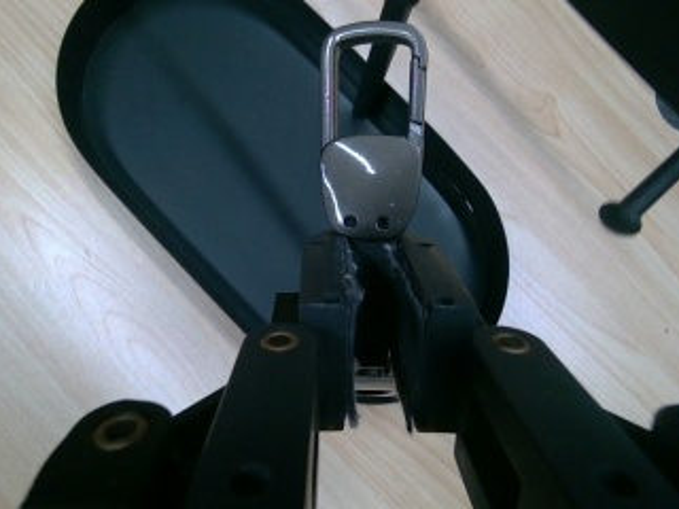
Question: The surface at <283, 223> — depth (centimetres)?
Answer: 27.8cm

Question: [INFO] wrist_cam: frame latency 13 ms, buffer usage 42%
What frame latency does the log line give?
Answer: 13 ms

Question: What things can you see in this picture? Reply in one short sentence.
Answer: A black gripper, a shiny metal carabiner-style clip, a dark oval tray and a light wood-grain surface are in view.

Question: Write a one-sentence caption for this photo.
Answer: A black gripper holds a shiny metal clip above a dark tray on a pale wood-grain surface.

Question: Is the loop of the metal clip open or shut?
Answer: It looks shut.

